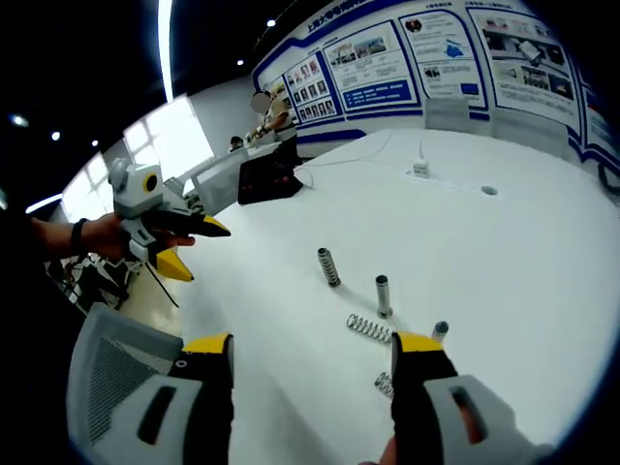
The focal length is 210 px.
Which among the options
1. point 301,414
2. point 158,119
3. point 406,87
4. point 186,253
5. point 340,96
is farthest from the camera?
point 158,119

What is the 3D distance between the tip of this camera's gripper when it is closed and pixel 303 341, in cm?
9.5

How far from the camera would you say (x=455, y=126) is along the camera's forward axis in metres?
1.22

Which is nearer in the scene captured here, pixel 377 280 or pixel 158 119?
pixel 377 280

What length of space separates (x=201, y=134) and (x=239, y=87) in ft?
4.70

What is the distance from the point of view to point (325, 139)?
3104 mm

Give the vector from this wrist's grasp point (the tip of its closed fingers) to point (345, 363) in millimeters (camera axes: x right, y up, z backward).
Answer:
(27, -58, -46)

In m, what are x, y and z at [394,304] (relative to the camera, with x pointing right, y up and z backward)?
(0.090, -0.071, -0.205)

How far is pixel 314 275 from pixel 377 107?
2503 mm

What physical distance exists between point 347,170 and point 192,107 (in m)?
4.51

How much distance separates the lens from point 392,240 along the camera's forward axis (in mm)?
287

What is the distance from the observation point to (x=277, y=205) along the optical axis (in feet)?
1.74

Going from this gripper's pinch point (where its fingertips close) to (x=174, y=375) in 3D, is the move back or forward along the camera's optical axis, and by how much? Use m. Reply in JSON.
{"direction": "back", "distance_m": 0.070}

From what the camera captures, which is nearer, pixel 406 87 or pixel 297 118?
pixel 406 87

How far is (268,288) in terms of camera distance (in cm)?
29.2

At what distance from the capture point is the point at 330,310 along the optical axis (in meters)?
0.23

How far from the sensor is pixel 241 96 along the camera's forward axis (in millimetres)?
3613

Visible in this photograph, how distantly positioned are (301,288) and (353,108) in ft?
9.10

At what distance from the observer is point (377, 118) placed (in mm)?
2115

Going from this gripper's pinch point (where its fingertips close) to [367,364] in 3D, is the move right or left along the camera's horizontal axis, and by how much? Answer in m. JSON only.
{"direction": "right", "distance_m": 0.047}

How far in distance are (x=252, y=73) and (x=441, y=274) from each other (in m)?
5.17

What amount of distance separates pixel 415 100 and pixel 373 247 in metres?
2.19

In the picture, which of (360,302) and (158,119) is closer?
(360,302)

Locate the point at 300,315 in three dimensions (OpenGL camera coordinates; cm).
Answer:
(-1.5, -9.1, -23.6)

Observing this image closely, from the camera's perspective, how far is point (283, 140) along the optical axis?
225.8 cm

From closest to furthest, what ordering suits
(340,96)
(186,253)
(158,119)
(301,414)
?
1. (301,414)
2. (186,253)
3. (340,96)
4. (158,119)

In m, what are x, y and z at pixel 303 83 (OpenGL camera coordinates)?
(-0.152, 2.506, -2.559)
